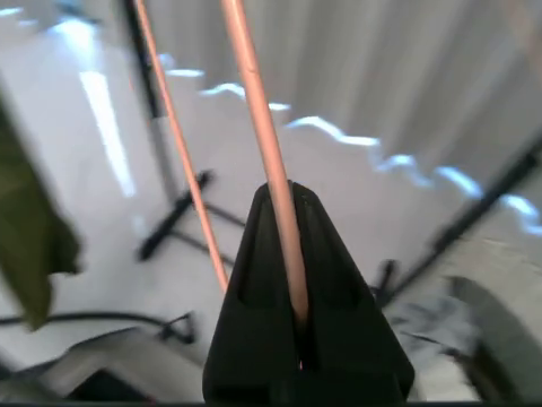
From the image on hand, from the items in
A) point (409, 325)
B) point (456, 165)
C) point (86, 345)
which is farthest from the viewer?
point (456, 165)

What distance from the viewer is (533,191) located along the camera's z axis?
4.373 ft

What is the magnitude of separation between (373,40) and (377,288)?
0.781 metres

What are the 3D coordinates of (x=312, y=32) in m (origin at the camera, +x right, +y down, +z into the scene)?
(0.134, -0.572, 1.228)

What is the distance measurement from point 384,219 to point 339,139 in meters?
0.395

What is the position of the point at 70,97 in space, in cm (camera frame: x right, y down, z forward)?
(-86.6, -45.5, 152.4)

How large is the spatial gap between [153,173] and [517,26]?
1.193 metres

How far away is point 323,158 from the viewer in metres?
1.470

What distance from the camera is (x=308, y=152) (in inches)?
58.49

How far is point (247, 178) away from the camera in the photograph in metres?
1.390

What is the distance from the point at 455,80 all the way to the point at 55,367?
1.319 m

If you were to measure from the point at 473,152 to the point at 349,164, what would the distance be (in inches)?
16.94

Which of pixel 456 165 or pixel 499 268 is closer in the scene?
pixel 499 268

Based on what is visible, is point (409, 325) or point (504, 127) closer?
point (409, 325)

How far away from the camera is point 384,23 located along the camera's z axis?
43.93 inches

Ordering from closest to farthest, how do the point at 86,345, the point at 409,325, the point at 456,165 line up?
the point at 409,325 → the point at 86,345 → the point at 456,165

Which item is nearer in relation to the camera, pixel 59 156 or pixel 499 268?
pixel 499 268

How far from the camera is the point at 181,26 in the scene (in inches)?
58.32

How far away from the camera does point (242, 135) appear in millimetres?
1502

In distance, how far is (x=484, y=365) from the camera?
3.209ft

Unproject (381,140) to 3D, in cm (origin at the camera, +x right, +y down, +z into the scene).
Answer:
(42.5, -24.5, 145.1)

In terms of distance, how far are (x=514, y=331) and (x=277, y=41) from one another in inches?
45.12

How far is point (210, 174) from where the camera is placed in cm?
137.6
